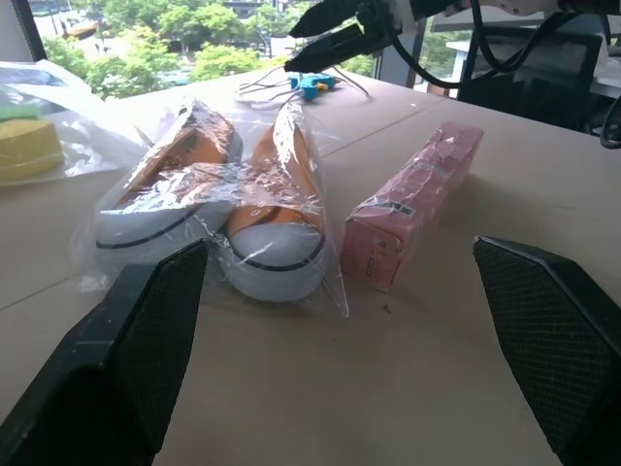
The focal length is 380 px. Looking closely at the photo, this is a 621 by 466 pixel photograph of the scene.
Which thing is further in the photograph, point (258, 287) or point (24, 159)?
point (24, 159)

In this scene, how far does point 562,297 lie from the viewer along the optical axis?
0.221 feet

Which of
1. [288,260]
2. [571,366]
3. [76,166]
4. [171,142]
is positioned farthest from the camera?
[76,166]

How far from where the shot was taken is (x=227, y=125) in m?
0.392

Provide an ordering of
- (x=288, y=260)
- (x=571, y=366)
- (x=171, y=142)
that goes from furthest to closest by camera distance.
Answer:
(x=171, y=142)
(x=288, y=260)
(x=571, y=366)

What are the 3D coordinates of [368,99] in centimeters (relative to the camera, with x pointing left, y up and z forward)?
(-10.9, 26.2, 73.7)

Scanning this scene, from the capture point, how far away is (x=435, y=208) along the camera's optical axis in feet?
0.985

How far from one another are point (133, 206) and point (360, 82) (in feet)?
2.248

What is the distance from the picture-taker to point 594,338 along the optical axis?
0.060 meters

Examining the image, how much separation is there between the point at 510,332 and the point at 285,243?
0.169 m

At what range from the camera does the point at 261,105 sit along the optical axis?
2.175 feet

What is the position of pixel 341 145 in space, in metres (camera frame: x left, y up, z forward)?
(-0.041, 0.126, 0.534)

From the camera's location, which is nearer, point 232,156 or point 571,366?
point 571,366

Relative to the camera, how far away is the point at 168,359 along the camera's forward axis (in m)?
0.073

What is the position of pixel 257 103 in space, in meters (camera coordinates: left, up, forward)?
(0.095, 0.232, 0.673)

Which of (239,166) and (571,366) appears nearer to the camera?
(571,366)

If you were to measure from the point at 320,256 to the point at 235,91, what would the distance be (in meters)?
0.578

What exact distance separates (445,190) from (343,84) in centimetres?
55.9

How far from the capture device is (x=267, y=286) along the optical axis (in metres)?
0.245

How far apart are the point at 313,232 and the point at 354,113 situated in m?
0.469

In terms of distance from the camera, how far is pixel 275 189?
27.8 centimetres

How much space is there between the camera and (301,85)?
0.730 m

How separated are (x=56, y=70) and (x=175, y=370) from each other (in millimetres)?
512
